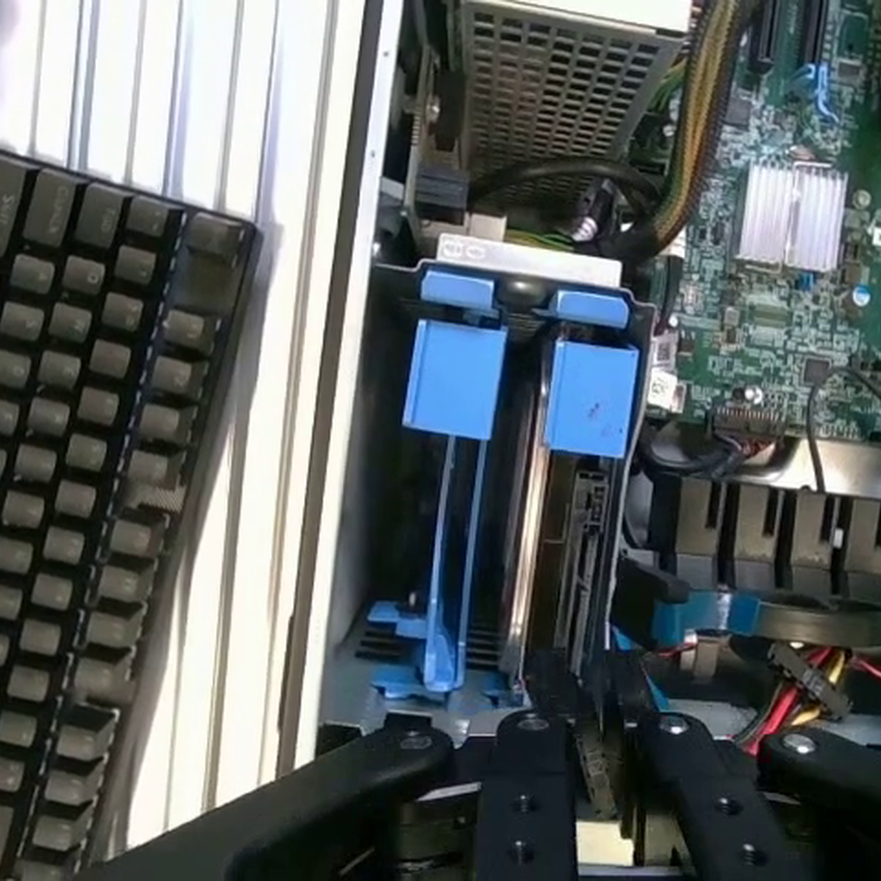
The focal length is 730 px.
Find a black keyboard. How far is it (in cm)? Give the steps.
Location: (98, 294)
Endpoints: (103, 182), (103, 802)
Span in pixels = 802 - 182 = 620 px
True span ≈ 25.9 cm
Distance = focal length × true span / span in pixels = 730 × 25.9 / 620 = 30.5 cm
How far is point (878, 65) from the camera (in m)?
0.319
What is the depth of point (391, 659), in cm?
21.1
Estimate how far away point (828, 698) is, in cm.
22.4
